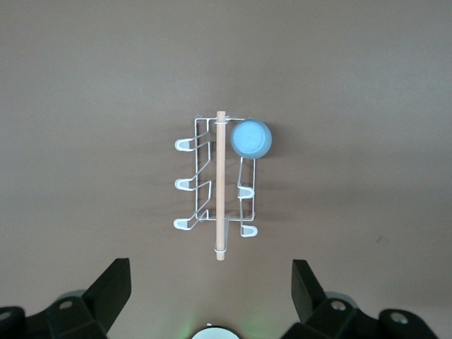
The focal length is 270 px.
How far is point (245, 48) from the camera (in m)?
0.564
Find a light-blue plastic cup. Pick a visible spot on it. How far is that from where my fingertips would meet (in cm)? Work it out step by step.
Where the fingertips would meet: at (211, 276), depth ~ 16.4 cm
Light-blue plastic cup: at (250, 135), depth ~ 44.3 cm
Ahead = object depth - fingertip depth = 44.3 - 16.4 = 27.9 cm
Right of the fingertips ~ 4.6 cm
Down from the fingertips ~ -12.1 cm
Distance = sqrt(ahead**2 + right**2 + down**2) = sqrt(27.9**2 + 4.6**2 + (-12.1)**2) = 30.8 cm
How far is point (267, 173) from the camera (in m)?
0.615
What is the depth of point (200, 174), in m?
0.621
